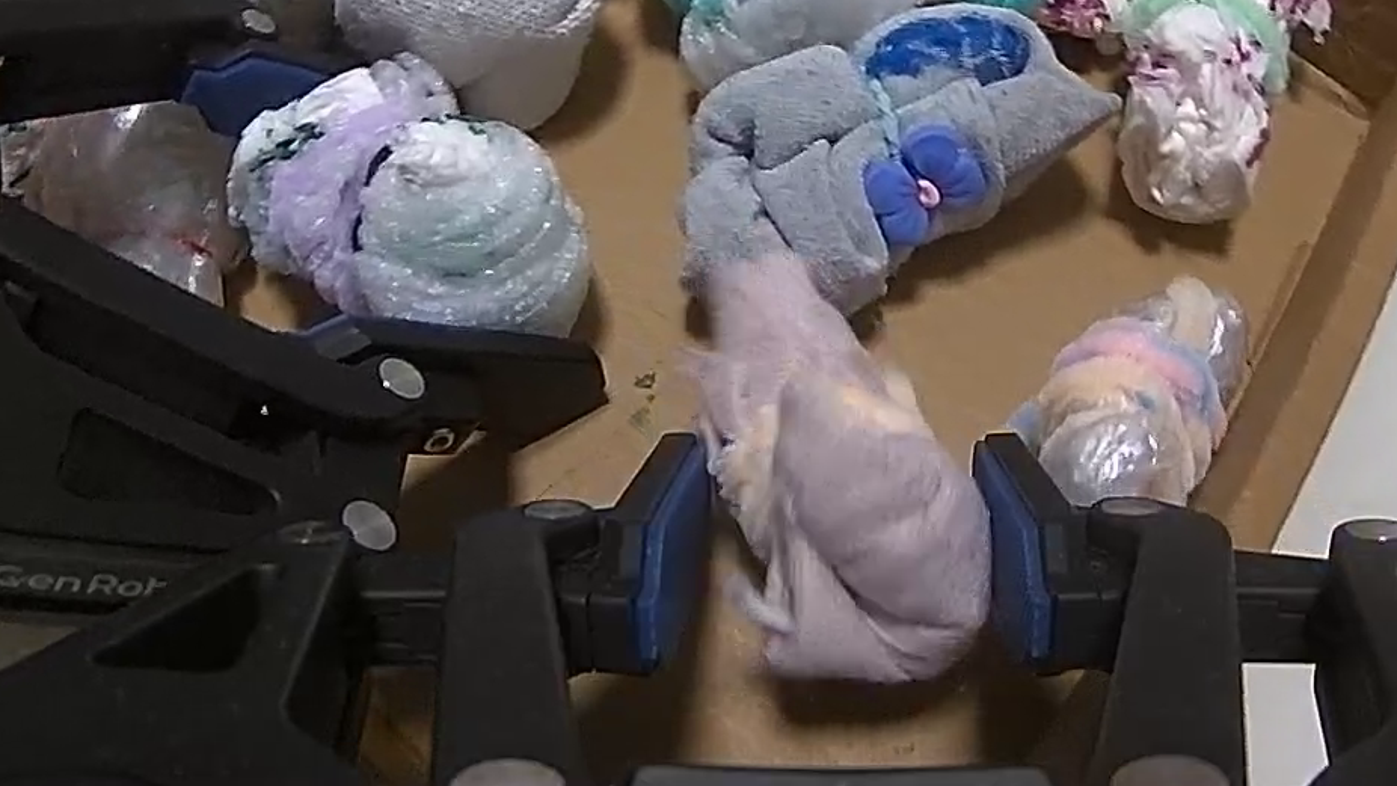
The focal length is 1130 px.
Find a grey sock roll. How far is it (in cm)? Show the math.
Pixel: (845, 156)
Edge pixels: (684, 274), (1033, 26)
Size in the image = √((1033 - 684)² + (274 - 26)²) = 428 px
Real size ≈ 6.6 cm
Distance from the camera = focal length · real size / size in the image = 1130 · 6.6 / 428 = 17.4 cm
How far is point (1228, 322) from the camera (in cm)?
15.7
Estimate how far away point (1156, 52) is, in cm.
17.4
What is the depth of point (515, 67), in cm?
17.7
